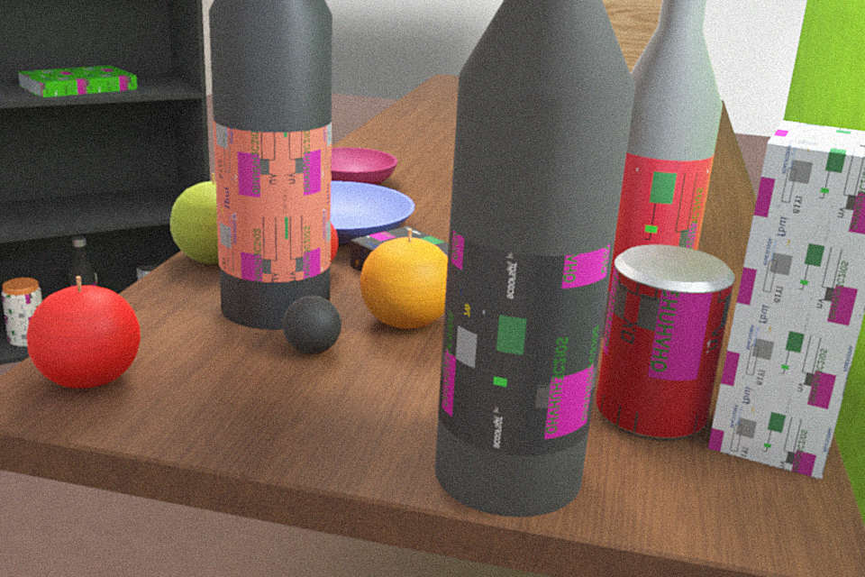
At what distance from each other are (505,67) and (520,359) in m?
0.146

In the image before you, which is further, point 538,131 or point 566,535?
point 566,535

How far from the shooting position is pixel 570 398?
0.488m

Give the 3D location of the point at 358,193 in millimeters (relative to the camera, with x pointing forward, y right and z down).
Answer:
(982, -80, -102)

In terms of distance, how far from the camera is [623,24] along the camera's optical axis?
261.5 centimetres

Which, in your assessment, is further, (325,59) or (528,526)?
(325,59)

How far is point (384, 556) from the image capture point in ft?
5.231

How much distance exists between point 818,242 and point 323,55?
1.168 ft

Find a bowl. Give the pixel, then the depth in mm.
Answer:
(361, 163), 1119 mm

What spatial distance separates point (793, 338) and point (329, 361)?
1.037 ft

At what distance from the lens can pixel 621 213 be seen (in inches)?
27.09

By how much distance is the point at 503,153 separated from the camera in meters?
0.435

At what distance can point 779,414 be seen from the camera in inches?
21.89

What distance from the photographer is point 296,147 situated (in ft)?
2.174

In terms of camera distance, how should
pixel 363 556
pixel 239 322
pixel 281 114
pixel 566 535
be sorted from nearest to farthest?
pixel 566 535
pixel 281 114
pixel 239 322
pixel 363 556

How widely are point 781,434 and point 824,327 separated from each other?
0.075 metres

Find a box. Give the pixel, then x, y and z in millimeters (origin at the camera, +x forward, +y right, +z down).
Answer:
(796,302), at (529, 210, 8)

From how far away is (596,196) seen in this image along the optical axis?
446 mm

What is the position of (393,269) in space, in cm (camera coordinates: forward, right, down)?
(68.9, -2.9, -1.5)
